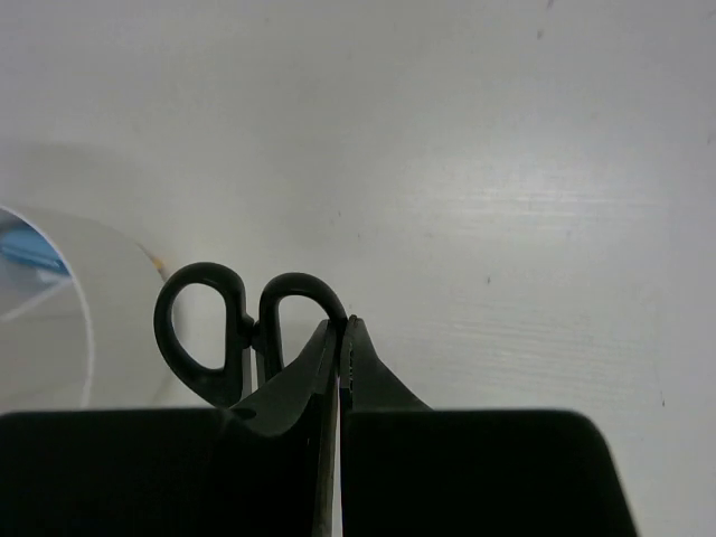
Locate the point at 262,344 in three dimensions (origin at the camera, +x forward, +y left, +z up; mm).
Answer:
(141, 31, -23)

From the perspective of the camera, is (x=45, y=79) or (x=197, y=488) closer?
(x=197, y=488)

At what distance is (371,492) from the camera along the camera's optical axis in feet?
0.097

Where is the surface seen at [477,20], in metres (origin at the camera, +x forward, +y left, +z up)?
(0.264, -0.070, 0.151)

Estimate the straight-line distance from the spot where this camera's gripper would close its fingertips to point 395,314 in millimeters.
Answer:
124

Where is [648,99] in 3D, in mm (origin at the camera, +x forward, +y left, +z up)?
(252, -166, 100)

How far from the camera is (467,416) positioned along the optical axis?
3.3cm

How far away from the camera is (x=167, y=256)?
28.9 centimetres

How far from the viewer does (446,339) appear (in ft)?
0.872

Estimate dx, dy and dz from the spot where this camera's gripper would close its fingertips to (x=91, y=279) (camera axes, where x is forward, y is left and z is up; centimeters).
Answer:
(5.9, 12.2, 1.6)

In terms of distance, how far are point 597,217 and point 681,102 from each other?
0.080 m

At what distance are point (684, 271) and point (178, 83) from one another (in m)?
0.330

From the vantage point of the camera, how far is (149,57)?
0.954ft

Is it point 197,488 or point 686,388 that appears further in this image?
point 686,388

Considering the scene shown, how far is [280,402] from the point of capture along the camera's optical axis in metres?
0.080

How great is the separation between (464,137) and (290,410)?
0.229 meters

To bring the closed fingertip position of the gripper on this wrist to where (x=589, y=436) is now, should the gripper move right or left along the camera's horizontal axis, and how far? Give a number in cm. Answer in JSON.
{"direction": "right", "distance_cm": 2.2}

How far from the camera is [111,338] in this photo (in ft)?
0.703

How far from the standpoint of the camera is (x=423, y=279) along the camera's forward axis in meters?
0.267

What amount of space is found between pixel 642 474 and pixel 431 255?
175mm

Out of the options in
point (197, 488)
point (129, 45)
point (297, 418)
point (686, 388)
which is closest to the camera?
point (197, 488)

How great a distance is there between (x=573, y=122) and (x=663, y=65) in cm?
5.9

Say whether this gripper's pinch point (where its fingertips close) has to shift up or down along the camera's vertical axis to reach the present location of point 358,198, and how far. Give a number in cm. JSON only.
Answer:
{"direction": "up", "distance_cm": 6.4}

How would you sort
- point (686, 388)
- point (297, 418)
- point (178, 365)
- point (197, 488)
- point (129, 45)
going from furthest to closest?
point (129, 45) > point (686, 388) > point (178, 365) > point (297, 418) > point (197, 488)

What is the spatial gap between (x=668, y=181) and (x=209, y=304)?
0.936ft

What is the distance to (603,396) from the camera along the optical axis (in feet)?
0.834

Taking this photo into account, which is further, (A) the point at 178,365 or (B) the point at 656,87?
(B) the point at 656,87
